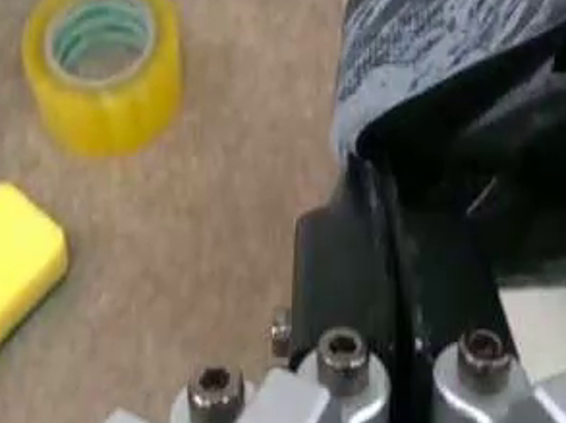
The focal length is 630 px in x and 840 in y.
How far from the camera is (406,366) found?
101mm

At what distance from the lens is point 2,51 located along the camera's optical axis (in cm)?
55.5

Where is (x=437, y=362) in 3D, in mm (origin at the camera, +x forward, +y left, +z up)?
(93, -23, -17)

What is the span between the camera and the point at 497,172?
4.99 inches

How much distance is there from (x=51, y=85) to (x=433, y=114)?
0.417 meters

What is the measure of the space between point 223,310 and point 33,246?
0.433ft

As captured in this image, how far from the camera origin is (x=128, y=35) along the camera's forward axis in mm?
543

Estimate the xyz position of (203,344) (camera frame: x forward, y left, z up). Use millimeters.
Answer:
(438, 53, -69)

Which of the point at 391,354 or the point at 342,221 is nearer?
the point at 391,354

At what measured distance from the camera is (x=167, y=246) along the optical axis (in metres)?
0.472

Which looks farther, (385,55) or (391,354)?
(385,55)

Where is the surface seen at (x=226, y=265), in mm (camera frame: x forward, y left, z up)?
(466, 40, -29)

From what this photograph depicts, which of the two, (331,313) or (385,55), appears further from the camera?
(385,55)

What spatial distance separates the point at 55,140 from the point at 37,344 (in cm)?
13.6

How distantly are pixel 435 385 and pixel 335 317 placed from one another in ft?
0.068

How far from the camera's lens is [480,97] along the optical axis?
0.119 metres

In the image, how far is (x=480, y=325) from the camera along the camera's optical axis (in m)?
0.098

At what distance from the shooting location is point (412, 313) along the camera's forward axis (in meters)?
0.101

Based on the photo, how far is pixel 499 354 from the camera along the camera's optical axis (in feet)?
0.296

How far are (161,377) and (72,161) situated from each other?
0.160 m

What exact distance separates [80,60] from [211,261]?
18.6cm
